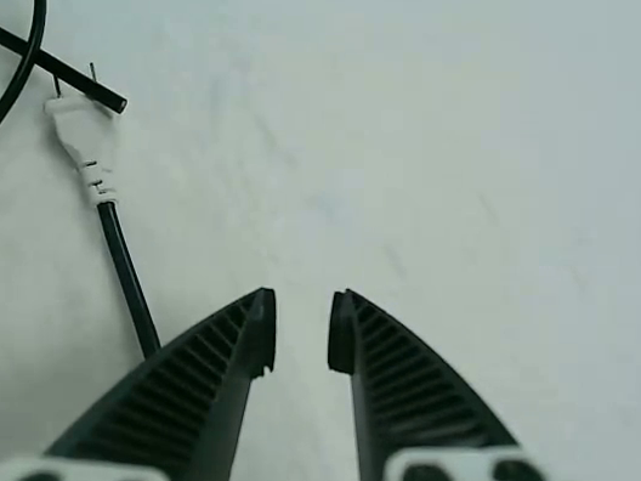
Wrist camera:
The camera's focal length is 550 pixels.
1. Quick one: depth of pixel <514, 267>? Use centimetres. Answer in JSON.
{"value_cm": 20.0}
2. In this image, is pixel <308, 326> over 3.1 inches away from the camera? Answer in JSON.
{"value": true}
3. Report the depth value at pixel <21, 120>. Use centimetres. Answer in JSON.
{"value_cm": 18.5}
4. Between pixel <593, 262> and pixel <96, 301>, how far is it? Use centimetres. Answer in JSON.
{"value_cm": 17.3}
